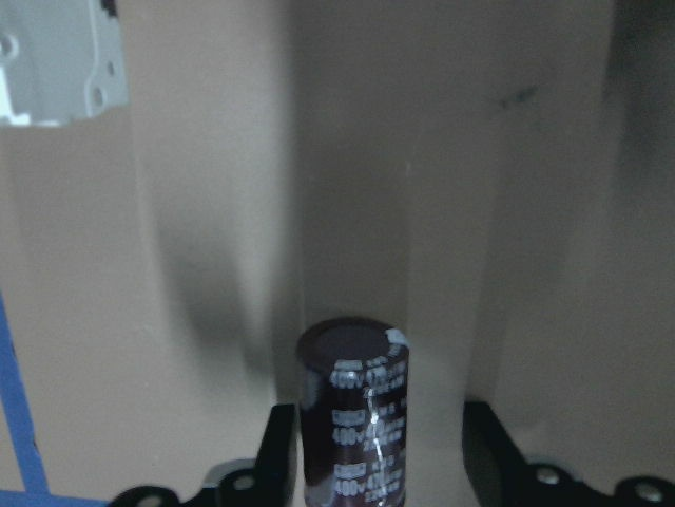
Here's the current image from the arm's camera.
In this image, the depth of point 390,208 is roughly 0.13 metres.
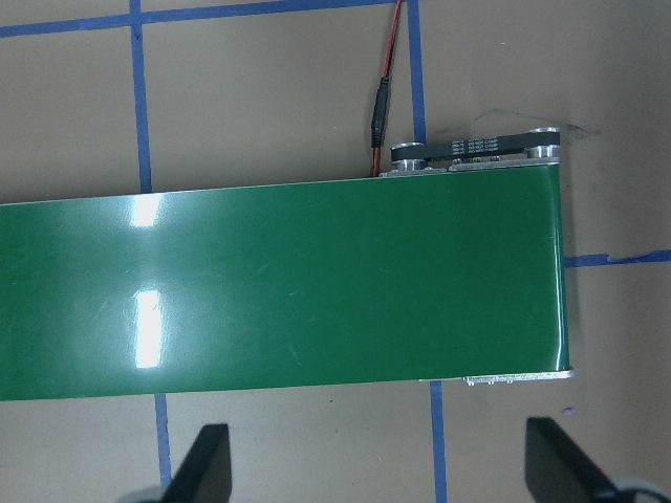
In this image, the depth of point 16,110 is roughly 0.43 metres.
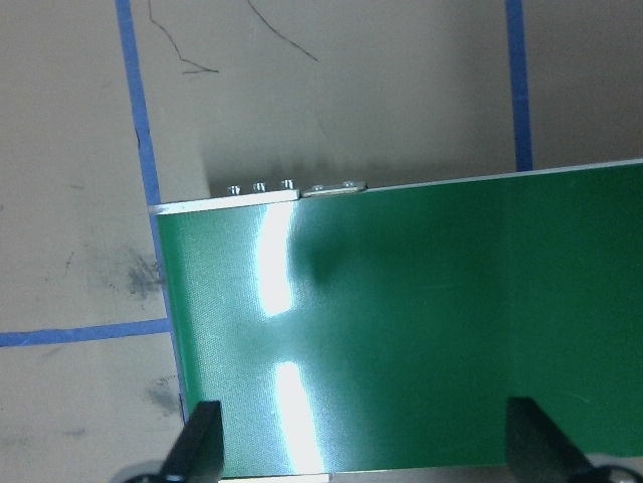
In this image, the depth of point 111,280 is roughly 0.32 metres.
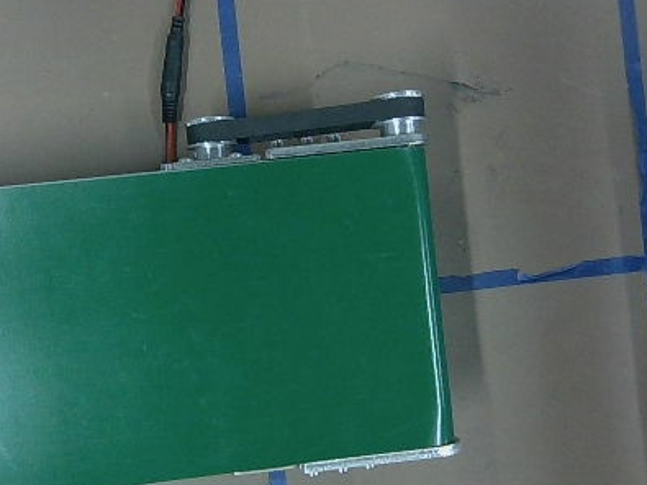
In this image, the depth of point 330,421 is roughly 0.37 metres.
